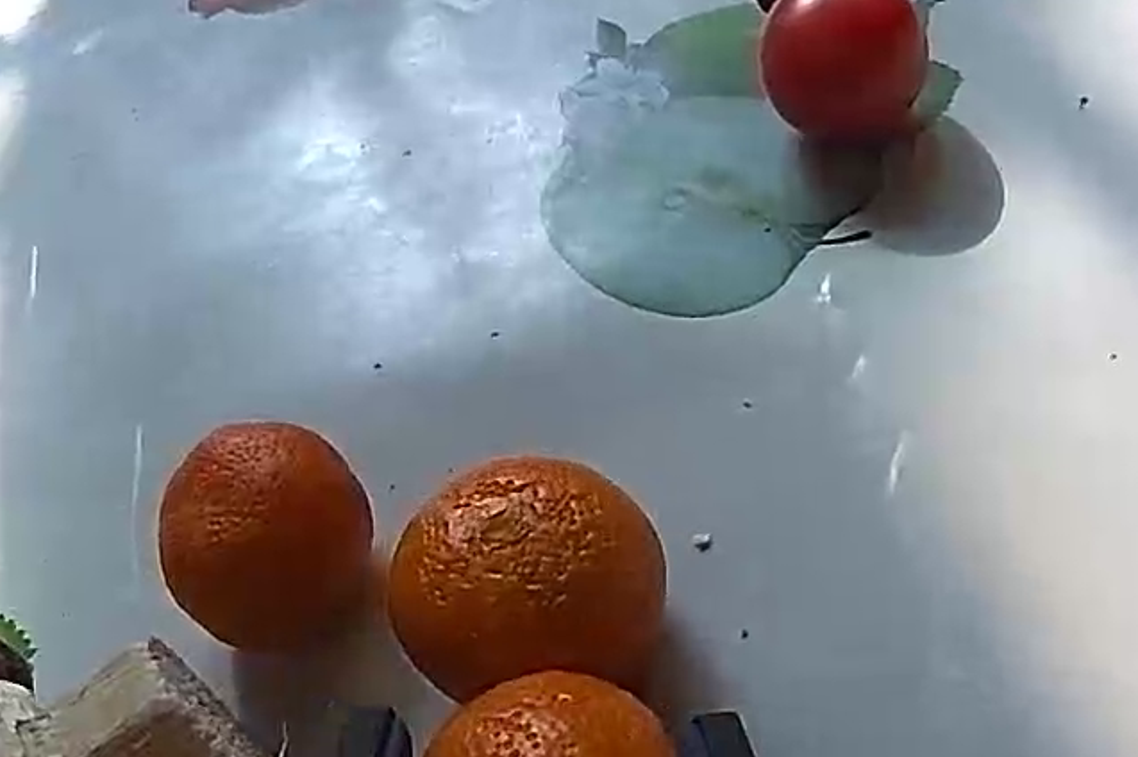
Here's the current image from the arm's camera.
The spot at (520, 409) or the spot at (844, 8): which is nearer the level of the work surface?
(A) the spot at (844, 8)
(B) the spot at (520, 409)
(B)
